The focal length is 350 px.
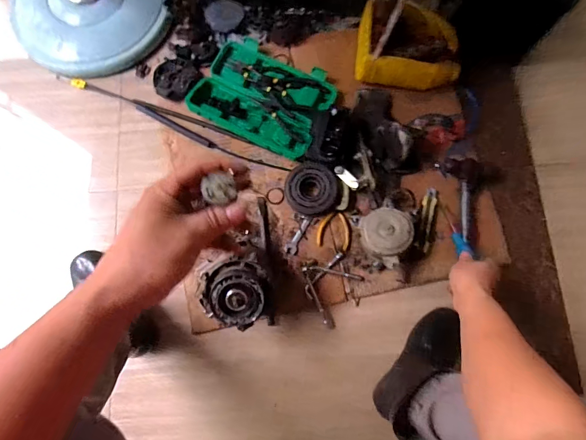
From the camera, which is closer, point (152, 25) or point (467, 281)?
point (467, 281)

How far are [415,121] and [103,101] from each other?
0.748 m

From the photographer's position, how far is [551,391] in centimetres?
32.2

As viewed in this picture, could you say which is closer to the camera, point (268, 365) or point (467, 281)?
point (467, 281)

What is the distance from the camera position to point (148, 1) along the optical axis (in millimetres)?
902

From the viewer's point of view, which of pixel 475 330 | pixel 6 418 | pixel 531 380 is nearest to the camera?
pixel 6 418

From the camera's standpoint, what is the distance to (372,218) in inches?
28.45

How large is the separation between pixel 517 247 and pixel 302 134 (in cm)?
54.6

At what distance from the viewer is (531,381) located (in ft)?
1.101

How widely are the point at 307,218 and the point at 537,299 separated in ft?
1.724

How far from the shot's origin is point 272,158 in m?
0.815

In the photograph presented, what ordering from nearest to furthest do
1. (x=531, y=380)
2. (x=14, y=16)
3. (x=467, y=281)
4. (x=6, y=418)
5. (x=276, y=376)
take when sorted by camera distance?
(x=6, y=418) < (x=531, y=380) < (x=467, y=281) < (x=276, y=376) < (x=14, y=16)

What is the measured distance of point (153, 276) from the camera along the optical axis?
247mm

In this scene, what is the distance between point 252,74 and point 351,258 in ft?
1.611

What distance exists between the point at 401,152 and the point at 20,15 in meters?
1.017

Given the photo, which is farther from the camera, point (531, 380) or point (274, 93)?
point (274, 93)

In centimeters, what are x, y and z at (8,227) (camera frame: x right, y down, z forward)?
(-81.3, 2.0, 101.2)

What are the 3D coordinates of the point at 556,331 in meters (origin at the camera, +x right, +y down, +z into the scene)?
(0.552, 0.233, 0.744)

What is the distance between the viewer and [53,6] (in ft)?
2.988

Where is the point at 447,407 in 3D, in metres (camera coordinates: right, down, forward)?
(0.225, 0.273, 0.517)

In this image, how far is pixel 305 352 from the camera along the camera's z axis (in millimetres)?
738

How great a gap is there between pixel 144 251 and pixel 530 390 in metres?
0.360

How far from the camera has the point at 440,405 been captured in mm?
523
